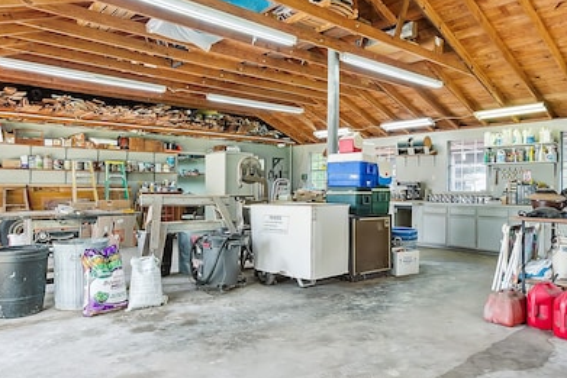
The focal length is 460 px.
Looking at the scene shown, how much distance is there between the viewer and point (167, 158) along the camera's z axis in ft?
40.3

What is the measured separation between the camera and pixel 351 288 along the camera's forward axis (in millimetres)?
5687

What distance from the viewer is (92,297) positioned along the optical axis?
4.58 metres

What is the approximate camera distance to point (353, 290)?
18.4ft

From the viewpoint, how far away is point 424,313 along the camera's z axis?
453 cm

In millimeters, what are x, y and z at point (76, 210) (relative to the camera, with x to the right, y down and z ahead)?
(-2821, 296, 6531)

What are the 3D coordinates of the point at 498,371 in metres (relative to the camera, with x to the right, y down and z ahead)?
(1.46, 1.24, 3.03)

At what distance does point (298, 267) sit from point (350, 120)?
6860 mm

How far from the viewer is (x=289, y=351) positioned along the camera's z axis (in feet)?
11.6

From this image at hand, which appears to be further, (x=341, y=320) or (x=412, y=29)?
(x=412, y=29)

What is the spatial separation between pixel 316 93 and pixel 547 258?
21.7 feet

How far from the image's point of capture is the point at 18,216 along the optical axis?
607 centimetres

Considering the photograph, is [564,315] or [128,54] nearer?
[564,315]

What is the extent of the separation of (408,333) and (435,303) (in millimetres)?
1198

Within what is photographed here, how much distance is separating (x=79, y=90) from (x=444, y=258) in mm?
8318

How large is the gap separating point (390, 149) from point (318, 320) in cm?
785

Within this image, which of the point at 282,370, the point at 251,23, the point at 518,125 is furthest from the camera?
the point at 518,125

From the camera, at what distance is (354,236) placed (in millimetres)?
6037

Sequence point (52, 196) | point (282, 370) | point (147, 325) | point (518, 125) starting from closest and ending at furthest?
point (282, 370) → point (147, 325) → point (518, 125) → point (52, 196)

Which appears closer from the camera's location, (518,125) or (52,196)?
(518,125)

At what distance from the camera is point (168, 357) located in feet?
11.3

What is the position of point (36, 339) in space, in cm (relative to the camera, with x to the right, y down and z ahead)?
(-200, 123, 393)

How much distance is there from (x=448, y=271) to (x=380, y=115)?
16.4 ft
